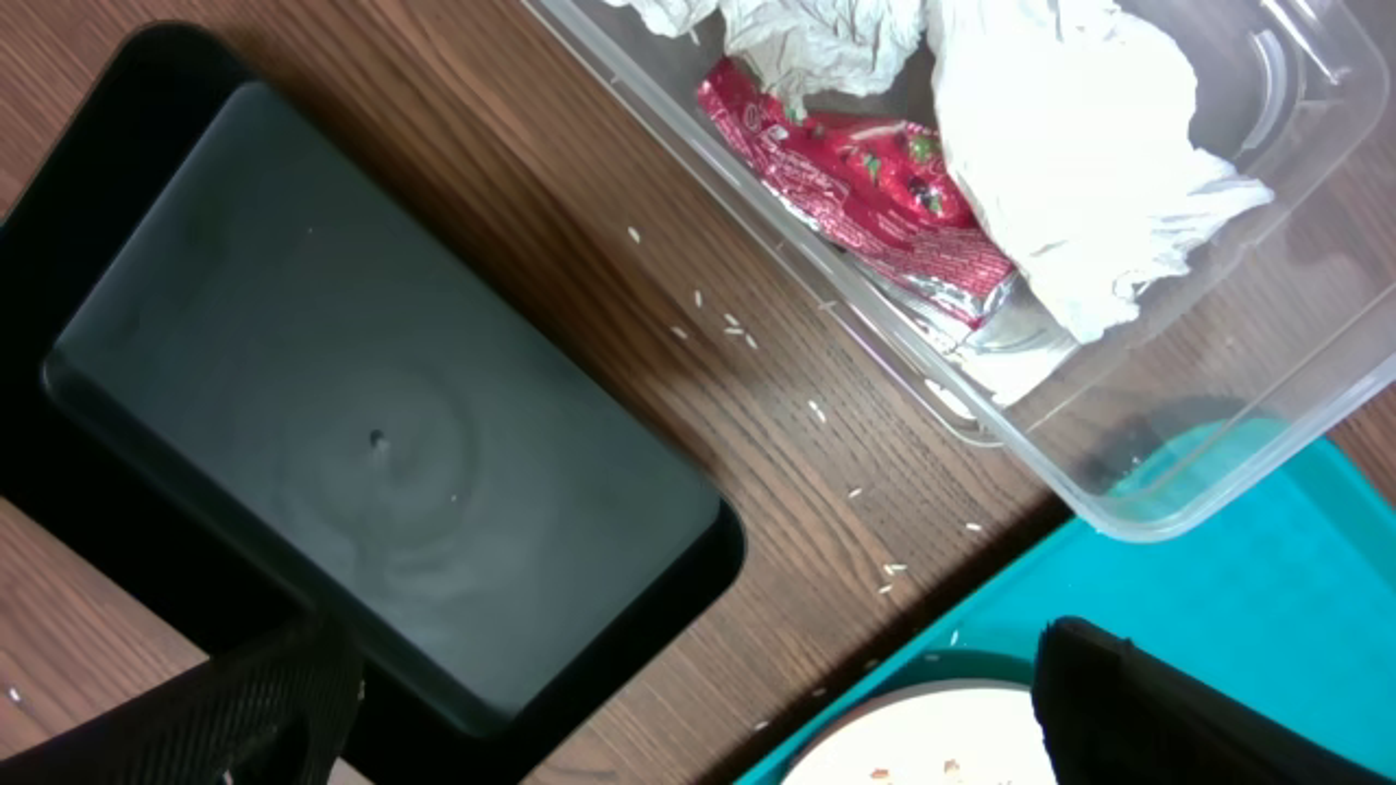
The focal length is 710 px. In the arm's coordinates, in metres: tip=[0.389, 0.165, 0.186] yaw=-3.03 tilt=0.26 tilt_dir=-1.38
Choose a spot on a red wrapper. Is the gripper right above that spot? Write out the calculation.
Red wrapper: pixel (851, 166)
Spot straight below the gripper: (707, 385)
Offset right in the picture ≈ 0.047 m
Offset up in the picture ≈ 0.080 m
Picture right, in the arm's axes = (cos(yaw), sin(yaw)) = (cos(-3.03), sin(-3.03)) = (-0.994, -0.111)
Picture up, in the arm's axes = (-sin(yaw), cos(yaw)) = (0.111, -0.994)
Move = offset right × picture right + offset up × picture up = 0.047 × (-0.994, -0.111) + 0.080 × (0.111, -0.994) = (-0.038, -0.085) m
Target = tip + move = (0.389, 0.165) + (-0.038, -0.085) = (0.351, 0.080) m
Length of the move = √((-0.038)² + (-0.085)²) = 0.093 m
Lined up (within 0.02 m)? 0.093 ≥ 0.02, so no
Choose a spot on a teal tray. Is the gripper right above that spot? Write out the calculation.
Teal tray: pixel (1253, 600)
Spot straight below the gripper: (707, 385)
Offset right in the picture ≈ 0.228 m
Offset up in the picture ≈ -0.086 m
Picture right, in the arm's axes = (cos(yaw), sin(yaw)) = (cos(-3.03), sin(-3.03)) = (-0.994, -0.111)
Picture up, in the arm's axes = (-sin(yaw), cos(yaw)) = (0.111, -0.994)
Move = offset right × picture right + offset up × picture up = 0.228 × (-0.994, -0.111) + (-0.086) × (0.111, -0.994) = (-0.236, 0.060) m
Target = tip + move = (0.389, 0.165) + (-0.236, 0.060) = (0.153, 0.225) m
Length of the move = √((-0.236)² + 0.060²) = 0.244 m
Lined up (within 0.02 m)? 0.244 ≥ 0.02, so no
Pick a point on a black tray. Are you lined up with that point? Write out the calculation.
Black tray: pixel (153, 522)
Spot straight below the gripper: (707, 385)
Offset right in the picture ≈ -0.232 m
Offset up in the picture ≈ -0.062 m
Picture right, in the arm's axes = (cos(yaw), sin(yaw)) = (cos(-3.03), sin(-3.03)) = (-0.994, -0.111)
Picture up, in the arm's axes = (-sin(yaw), cos(yaw)) = (0.111, -0.994)
Move = offset right × picture right + offset up × picture up = -0.232 × (-0.994, -0.111) + (-0.062) × (0.111, -0.994) = (0.224, 0.087) m
Target = tip + move = (0.389, 0.165) + (0.224, 0.087) = (0.613, 0.252) m
Length of the move = √(0.224² + 0.087²) = 0.240 m
Lined up (within 0.02 m)? 0.240 ≥ 0.02, so no
